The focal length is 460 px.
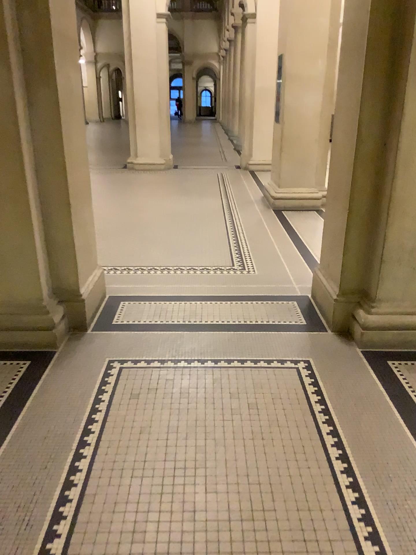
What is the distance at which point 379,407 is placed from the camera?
234cm

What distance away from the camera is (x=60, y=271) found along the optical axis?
3.04 m

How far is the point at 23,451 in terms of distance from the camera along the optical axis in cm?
205

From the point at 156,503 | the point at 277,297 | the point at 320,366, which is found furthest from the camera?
the point at 277,297

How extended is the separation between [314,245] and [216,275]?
1.31 metres

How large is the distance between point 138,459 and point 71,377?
783mm

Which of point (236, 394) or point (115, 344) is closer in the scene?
point (236, 394)

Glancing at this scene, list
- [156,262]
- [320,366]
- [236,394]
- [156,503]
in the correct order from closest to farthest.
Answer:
[156,503]
[236,394]
[320,366]
[156,262]

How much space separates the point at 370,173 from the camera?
2.78m

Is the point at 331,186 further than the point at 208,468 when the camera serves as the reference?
Yes

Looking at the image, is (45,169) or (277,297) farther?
(277,297)

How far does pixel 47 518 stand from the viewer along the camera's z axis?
172cm

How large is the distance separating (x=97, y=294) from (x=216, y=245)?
1672 millimetres

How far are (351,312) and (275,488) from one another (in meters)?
1.49

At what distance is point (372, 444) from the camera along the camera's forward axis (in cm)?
210

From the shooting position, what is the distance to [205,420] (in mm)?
2254

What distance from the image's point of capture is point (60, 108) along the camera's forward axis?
9.05 ft

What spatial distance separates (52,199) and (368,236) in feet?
6.51

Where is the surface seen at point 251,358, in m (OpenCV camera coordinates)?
(0.27, 0.53, 2.80)

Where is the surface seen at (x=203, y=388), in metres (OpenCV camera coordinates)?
(-0.02, 0.64, 2.51)

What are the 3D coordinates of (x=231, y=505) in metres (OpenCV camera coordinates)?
(0.10, 0.91, 1.78)

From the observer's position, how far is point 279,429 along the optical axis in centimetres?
219

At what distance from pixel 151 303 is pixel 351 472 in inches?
78.9
